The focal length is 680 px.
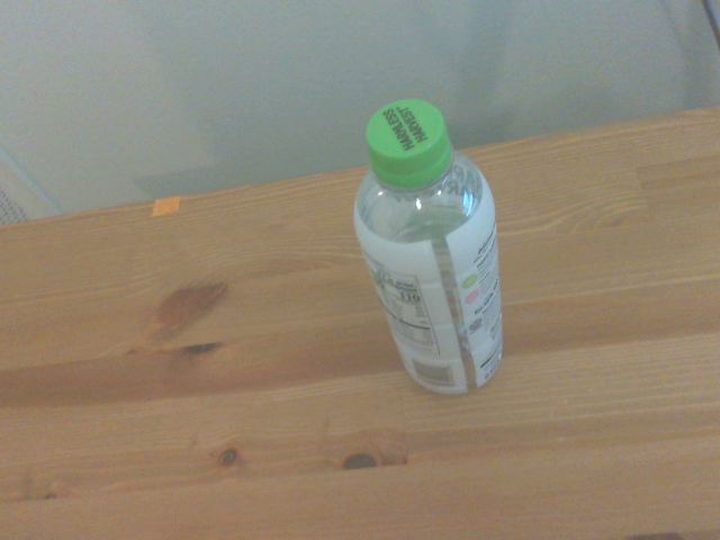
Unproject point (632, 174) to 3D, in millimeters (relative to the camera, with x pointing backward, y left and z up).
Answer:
(-445, -179, 67)

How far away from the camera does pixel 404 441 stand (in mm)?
386

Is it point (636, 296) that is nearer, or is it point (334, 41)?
point (636, 296)

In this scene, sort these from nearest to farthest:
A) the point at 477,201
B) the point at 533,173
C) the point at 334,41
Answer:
1. the point at 477,201
2. the point at 533,173
3. the point at 334,41

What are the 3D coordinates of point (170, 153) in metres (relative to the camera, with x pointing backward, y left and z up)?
(-0.872, 0.238, 0.159)

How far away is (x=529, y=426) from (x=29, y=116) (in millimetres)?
703

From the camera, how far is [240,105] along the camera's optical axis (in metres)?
0.81

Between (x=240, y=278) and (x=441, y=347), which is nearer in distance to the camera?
(x=441, y=347)

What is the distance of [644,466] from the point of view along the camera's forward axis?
0.35 metres

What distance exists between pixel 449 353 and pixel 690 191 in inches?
8.11

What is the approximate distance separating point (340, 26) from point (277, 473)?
51.2 centimetres

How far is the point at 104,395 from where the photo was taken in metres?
0.44

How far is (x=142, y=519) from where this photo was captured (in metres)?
0.40

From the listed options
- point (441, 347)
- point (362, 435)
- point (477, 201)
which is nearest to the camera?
point (477, 201)

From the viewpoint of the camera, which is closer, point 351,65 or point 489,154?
point 489,154

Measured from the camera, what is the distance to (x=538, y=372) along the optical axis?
39.1 cm

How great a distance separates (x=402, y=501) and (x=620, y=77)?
63.4 cm

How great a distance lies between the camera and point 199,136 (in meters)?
0.85

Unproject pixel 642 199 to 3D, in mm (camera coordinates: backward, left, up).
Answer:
(-434, -181, 50)

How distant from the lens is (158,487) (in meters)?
0.40

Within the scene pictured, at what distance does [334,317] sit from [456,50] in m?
0.45

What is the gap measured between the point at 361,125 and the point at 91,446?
541mm

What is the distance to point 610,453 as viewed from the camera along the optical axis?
14.18 inches
